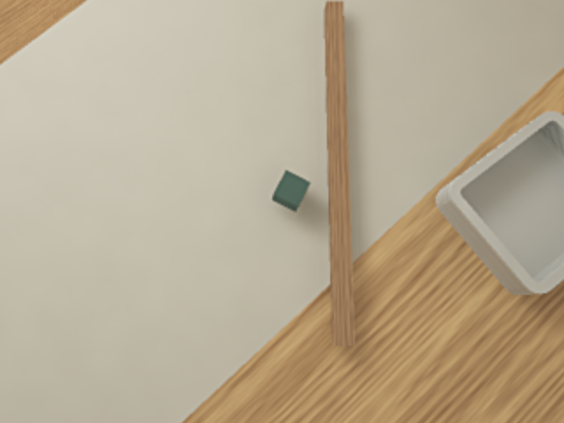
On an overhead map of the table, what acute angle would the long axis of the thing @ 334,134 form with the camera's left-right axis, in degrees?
90
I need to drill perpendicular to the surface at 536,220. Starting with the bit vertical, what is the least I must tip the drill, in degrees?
0
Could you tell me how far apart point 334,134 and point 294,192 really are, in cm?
6
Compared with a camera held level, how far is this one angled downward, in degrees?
77
